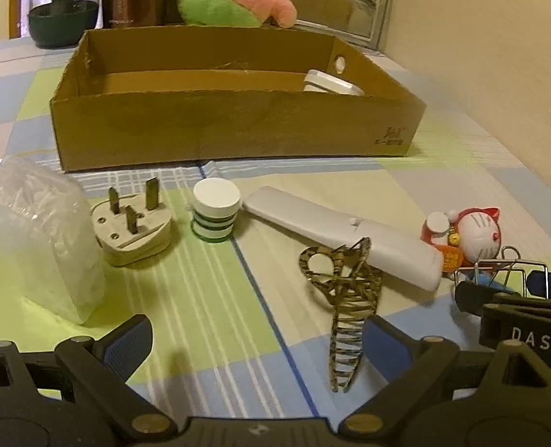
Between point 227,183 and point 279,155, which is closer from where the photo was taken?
point 227,183

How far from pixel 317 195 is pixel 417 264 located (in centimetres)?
10.6

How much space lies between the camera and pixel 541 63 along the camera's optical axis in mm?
380

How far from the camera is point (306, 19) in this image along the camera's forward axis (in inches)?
24.80

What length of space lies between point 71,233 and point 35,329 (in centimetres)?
7.4

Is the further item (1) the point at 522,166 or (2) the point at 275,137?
(1) the point at 522,166

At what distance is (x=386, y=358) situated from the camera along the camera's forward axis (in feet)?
0.38

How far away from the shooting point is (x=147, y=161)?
0.27 m

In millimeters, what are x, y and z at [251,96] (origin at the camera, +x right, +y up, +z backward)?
(-18, 96, -263)

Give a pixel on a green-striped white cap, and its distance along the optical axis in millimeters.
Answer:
(216,210), 221 millimeters

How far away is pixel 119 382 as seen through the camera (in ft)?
0.23

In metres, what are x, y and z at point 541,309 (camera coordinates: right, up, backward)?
(0.124, -0.039, -0.133)

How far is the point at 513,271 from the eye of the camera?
269 millimetres

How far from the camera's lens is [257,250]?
0.782 ft

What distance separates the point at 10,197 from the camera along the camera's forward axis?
0.396 ft

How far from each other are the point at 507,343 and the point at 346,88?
295 millimetres

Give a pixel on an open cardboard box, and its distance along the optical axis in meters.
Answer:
(239, 127), 0.281 meters

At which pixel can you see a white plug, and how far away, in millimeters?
(133, 226), 200 millimeters

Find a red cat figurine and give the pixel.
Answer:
(470,234)

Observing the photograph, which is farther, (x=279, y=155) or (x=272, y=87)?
(x=272, y=87)

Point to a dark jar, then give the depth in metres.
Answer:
(63, 0), 0.412 metres

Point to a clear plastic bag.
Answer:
(39, 244)

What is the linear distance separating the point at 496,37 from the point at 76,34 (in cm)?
65.5
